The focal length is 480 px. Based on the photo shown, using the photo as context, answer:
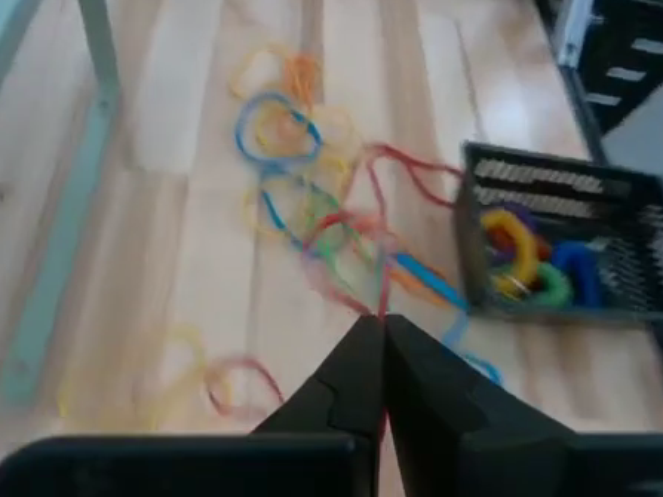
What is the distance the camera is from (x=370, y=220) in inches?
12.71

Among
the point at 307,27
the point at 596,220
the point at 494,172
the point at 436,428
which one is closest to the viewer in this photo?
the point at 436,428

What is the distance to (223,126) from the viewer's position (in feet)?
1.100

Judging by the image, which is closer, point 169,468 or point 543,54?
point 169,468

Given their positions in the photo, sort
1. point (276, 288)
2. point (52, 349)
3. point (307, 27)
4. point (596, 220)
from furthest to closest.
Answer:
point (307, 27), point (596, 220), point (276, 288), point (52, 349)

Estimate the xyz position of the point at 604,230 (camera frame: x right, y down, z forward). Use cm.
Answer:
(20.3, -1.3, 35.0)

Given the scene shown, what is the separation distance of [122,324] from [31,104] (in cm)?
16.5

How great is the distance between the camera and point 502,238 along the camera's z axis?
31.0 cm

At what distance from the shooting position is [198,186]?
1.010 feet

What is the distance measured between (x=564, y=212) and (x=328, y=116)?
0.618 ft

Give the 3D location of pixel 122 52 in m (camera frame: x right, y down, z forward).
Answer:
(-0.151, -0.142, 0.349)

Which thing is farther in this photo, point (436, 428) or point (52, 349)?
point (52, 349)

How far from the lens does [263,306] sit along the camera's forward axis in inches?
10.94

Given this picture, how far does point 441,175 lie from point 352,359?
0.296 metres

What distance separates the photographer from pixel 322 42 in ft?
1.317

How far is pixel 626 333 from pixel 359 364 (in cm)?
31.5

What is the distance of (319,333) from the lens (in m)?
0.277

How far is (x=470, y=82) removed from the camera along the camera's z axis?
417 millimetres

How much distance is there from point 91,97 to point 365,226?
8.01 inches

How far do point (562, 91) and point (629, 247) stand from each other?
18.1cm

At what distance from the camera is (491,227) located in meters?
0.311

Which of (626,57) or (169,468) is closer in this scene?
(169,468)

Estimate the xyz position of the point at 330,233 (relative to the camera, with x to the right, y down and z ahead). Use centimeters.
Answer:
(-0.1, -1.0, 31.1)
